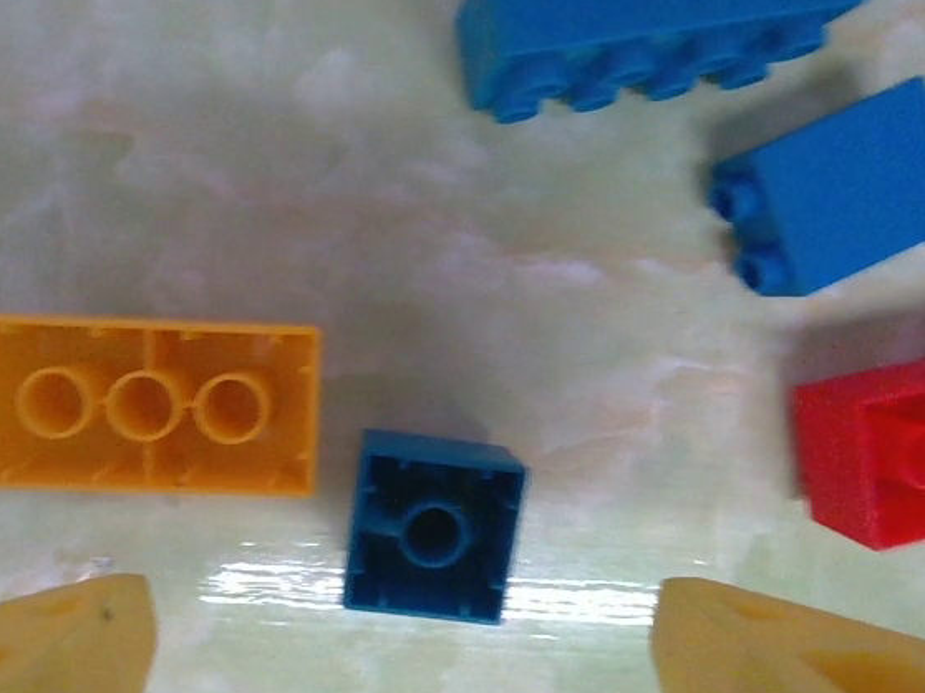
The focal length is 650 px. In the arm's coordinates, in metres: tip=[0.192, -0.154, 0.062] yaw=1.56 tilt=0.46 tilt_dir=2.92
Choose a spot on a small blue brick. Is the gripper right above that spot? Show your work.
Small blue brick: pixel (436, 503)
Spot straight below the gripper: (386, 508)
Offset right in the image ≈ 0.009 m
Offset up in the image ≈ 0.001 m
Image right, in the arm's axes = (cos(yaw), sin(yaw)) = (cos(1.56), sin(1.56)) = (0.011, 1.000)
Image up, in the arm's axes = (-sin(yaw), cos(yaw)) = (-1.000, 0.011)
Move = offset right · image right + offset up · image up = 0.009 · (0.011, 1.000) + 0.001 · (-1.000, 0.011) = (-0.001, 0.009) m
Target = tip + move = (0.192, -0.154) + (-0.001, 0.009) = (0.191, -0.145) m
Distance to move = √((-0.001)² + 0.009²) = 0.009 m
Lined up (within 0.02 m)? 0.009 < 0.02, so yes
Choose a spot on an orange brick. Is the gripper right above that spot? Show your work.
Orange brick: pixel (75, 403)
Spot straight below the gripper: (386, 508)
Offset right in the image ≈ -0.060 m
Offset up in the image ≈ 0.019 m
Image right, in the arm's axes = (cos(yaw), sin(yaw)) = (cos(1.56), sin(1.56)) = (0.011, 1.000)
Image up, in the arm's axes = (-sin(yaw), cos(yaw)) = (-1.000, 0.011)
Move = offset right · image right + offset up · image up = -0.060 · (0.011, 1.000) + 0.019 · (-1.000, 0.011) = (-0.020, -0.060) m
Target = tip + move = (0.192, -0.154) + (-0.020, -0.060) = (0.172, -0.214) m
Distance to move = √((-0.020)² + (-0.060)²) = 0.063 m
Lined up (within 0.02 m)? 0.063 ≥ 0.02, so no
